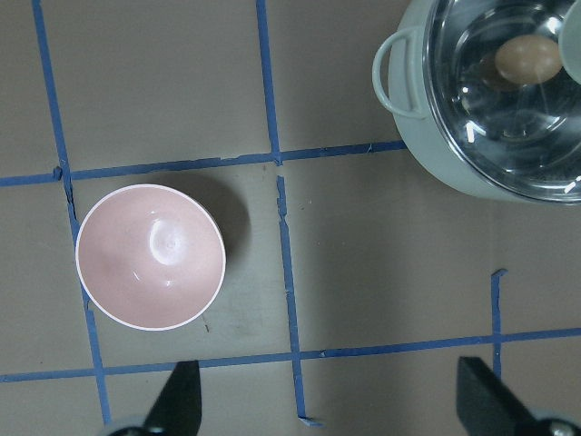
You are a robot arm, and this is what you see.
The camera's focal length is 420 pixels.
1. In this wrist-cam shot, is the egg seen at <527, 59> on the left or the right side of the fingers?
Right
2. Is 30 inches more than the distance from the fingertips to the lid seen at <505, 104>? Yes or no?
Yes
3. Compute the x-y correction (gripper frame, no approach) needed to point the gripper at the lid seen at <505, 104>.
Right: 19 centimeters and up: 14 centimeters
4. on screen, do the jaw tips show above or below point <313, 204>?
Below
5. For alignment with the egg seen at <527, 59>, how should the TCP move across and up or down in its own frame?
Right: 19 centimeters and up: 18 centimeters
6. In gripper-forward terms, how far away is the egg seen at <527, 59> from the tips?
23 centimeters
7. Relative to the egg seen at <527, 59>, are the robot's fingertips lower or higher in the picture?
Lower
